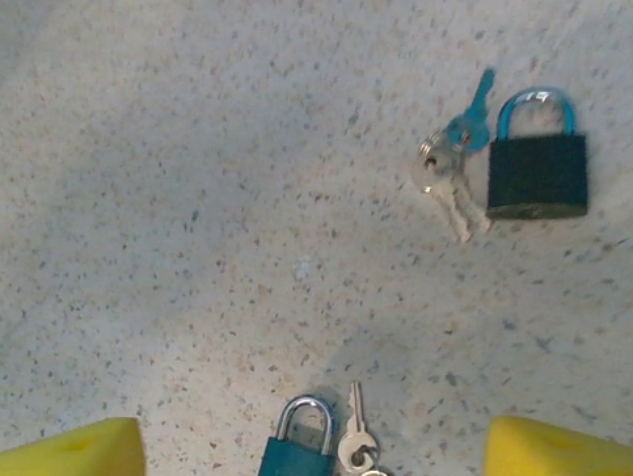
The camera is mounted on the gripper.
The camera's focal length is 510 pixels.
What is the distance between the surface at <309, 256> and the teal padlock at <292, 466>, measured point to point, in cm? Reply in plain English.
Somewhere around 8 centimeters.
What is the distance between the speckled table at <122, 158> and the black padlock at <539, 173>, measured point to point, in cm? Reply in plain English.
Somewhere around 21 centimeters.
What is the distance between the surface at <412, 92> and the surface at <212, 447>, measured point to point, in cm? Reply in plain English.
Somewhere around 17 centimeters.
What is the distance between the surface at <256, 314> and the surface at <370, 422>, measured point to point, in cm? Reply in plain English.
Somewhere around 6 centimeters.
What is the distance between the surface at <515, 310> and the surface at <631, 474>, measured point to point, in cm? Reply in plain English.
Somewhere around 11 centimeters.
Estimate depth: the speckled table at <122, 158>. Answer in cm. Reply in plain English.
28 centimeters, roughly.
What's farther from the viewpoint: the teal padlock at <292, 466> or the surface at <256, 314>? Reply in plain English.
The surface at <256, 314> lies farther out.
